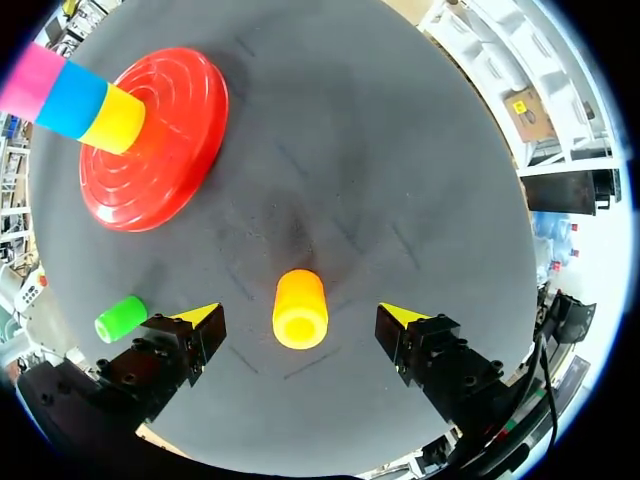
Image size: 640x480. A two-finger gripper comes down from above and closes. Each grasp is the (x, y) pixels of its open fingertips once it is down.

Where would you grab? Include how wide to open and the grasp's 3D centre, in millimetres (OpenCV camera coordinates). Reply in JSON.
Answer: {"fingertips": [[260, 299], [340, 303]], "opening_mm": 49, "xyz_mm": [-4, 41, 124]}

